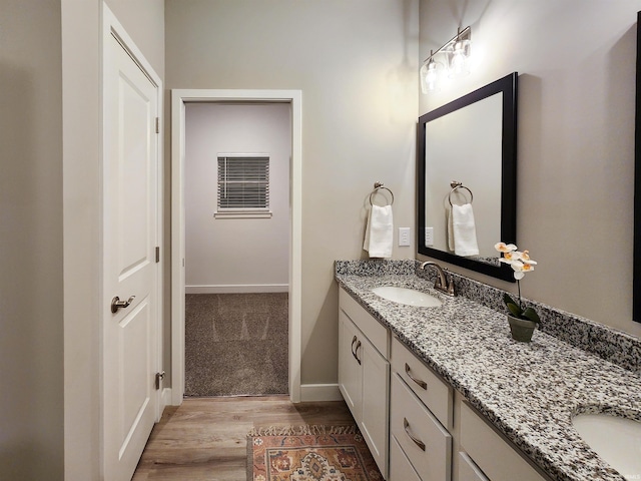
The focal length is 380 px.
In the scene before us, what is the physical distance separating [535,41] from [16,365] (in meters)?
2.08

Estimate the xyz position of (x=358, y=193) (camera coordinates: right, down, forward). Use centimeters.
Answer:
(25, -31, 252)

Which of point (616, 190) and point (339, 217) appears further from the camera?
point (339, 217)

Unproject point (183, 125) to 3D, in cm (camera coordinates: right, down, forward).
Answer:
(-89, -75, 247)

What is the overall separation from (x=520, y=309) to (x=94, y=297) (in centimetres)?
150

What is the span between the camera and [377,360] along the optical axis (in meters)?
1.70

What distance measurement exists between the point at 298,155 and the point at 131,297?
4.23ft

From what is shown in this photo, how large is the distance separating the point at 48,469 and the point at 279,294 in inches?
176

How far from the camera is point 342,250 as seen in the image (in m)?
2.54

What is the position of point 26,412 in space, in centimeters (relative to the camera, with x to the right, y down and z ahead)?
(-84, 49, 109)

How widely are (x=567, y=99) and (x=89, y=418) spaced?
201cm

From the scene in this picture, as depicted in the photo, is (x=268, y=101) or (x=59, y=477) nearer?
(x=59, y=477)

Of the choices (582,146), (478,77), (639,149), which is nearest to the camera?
(639,149)

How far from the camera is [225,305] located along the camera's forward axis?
4.93 metres

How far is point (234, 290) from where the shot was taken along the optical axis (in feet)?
18.1

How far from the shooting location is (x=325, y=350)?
2.57 m

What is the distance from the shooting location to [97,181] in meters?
1.39

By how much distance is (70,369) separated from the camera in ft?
3.83

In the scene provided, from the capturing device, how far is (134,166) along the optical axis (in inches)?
72.0

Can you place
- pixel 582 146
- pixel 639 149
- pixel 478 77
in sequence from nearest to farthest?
pixel 639 149 → pixel 582 146 → pixel 478 77

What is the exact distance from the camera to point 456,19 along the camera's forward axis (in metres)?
2.05

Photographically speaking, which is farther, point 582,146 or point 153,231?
point 153,231

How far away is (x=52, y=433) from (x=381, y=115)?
2295 mm
